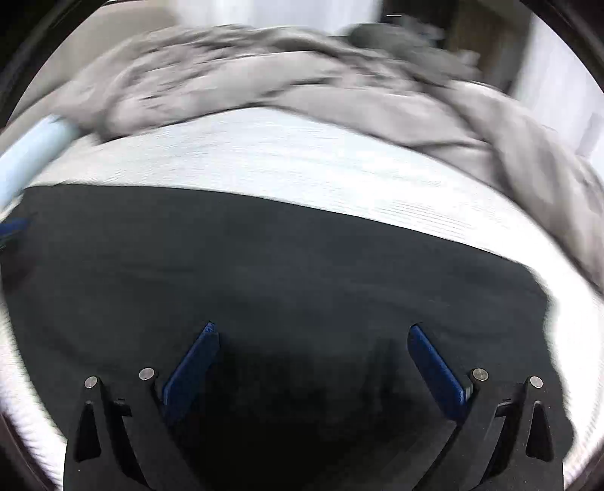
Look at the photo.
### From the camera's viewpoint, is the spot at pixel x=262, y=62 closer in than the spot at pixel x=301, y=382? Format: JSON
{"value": false}

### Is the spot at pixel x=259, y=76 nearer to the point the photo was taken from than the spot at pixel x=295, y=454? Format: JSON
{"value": false}

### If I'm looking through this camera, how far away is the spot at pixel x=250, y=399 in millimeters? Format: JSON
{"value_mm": 106}

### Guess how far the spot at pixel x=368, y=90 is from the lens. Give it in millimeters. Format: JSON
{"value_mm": 409}

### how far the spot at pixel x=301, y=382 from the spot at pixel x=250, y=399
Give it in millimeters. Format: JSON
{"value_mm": 30}

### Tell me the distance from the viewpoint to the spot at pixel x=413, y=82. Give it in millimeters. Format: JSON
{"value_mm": 391}

